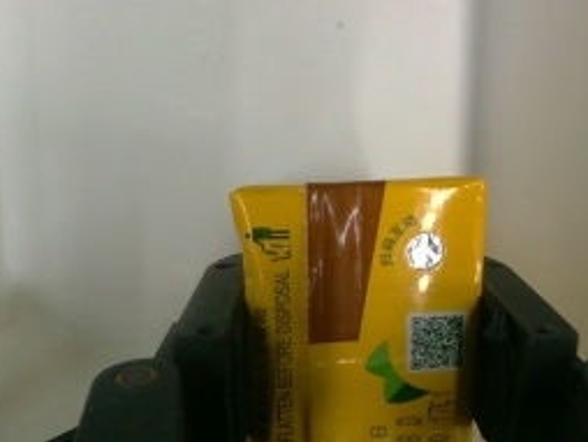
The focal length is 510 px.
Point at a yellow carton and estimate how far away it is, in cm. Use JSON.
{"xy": [364, 248], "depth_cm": 7.4}
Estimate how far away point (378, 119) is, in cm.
18.2
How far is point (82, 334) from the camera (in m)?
0.184
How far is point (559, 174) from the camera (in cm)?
18.0
